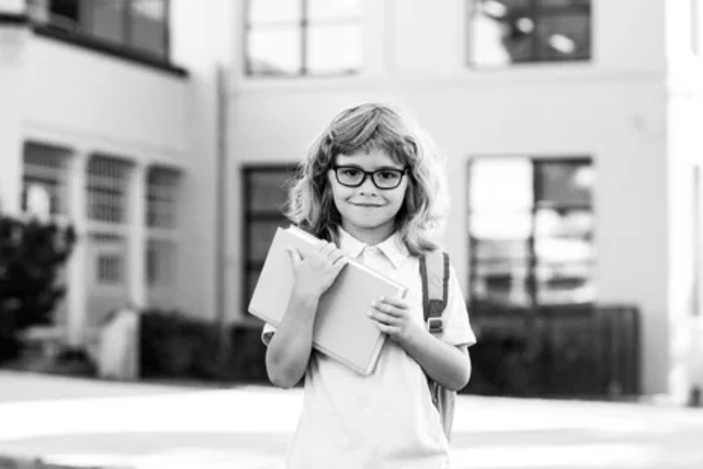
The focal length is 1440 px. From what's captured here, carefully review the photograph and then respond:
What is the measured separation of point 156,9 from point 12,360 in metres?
7.43

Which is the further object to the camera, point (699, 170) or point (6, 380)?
point (699, 170)

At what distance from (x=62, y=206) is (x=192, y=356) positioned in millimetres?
2356

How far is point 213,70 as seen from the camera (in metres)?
19.7

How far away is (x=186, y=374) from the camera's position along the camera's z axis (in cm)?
1724

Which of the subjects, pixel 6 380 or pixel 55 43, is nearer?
pixel 6 380

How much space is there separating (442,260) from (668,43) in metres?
15.4

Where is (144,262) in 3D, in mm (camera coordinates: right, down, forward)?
(-2696, 364, 18798)

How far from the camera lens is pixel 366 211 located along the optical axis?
3.23 metres

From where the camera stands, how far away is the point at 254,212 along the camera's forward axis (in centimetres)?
1982

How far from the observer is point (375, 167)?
10.5ft

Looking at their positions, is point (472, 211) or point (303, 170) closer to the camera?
point (303, 170)

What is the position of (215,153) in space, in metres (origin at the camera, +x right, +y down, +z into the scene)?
(-1.85, -1.10, 19.69)

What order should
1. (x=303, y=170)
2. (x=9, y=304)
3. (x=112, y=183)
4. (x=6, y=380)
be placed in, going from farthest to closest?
(x=112, y=183)
(x=9, y=304)
(x=6, y=380)
(x=303, y=170)

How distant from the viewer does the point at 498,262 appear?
18.5 m

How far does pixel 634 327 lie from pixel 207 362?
5.23m

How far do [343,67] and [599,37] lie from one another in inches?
136

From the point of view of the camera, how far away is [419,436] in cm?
307

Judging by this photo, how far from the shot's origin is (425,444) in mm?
3082

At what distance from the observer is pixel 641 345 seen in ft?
58.4

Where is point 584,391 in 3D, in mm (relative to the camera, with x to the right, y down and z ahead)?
(2725, 1831, 16834)

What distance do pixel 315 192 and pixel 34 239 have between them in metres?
12.0

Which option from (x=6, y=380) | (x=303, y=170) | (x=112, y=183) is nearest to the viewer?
(x=303, y=170)
